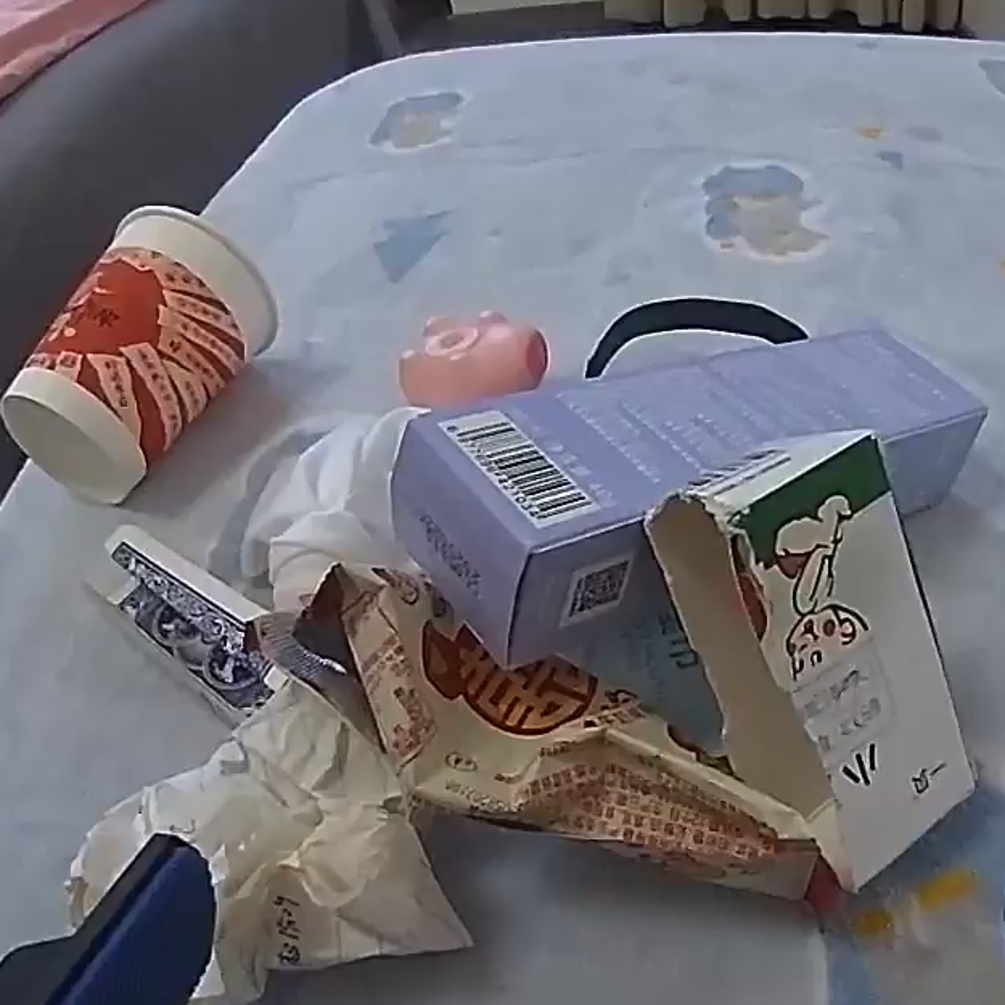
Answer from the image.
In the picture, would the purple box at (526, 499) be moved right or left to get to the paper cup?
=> left
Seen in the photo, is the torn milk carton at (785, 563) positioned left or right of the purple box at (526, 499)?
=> right
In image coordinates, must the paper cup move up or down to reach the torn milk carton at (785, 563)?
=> down
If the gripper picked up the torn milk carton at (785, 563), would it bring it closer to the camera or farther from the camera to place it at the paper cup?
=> farther
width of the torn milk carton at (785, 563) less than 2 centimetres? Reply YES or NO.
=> NO
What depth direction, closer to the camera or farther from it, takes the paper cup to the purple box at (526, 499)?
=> closer
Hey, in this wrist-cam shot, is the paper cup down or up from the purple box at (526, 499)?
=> up
